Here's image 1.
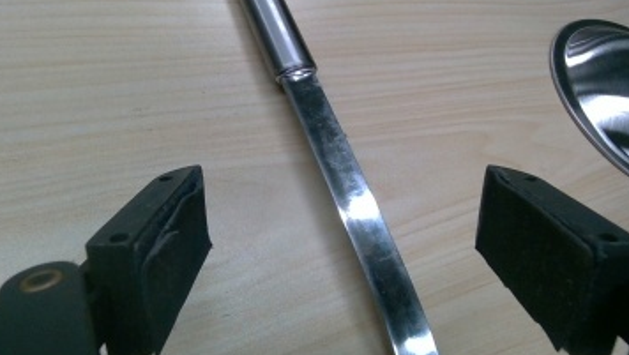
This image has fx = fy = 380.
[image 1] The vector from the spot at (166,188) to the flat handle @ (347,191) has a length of 9.1 centimetres.
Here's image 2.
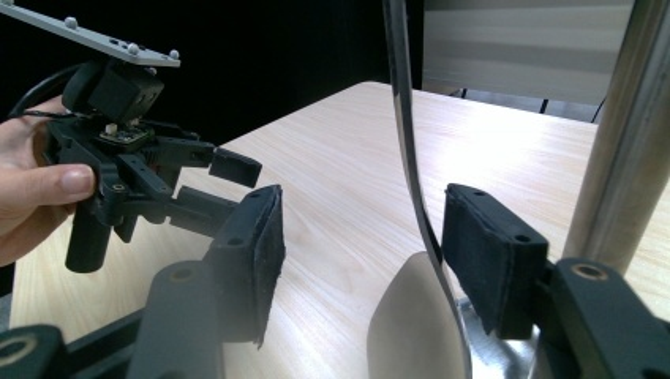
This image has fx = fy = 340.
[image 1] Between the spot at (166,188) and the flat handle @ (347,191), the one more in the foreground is the spot at (166,188).
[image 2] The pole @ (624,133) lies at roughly 8.9 centimetres from the camera.
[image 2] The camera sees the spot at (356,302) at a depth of 26.0 centimetres.
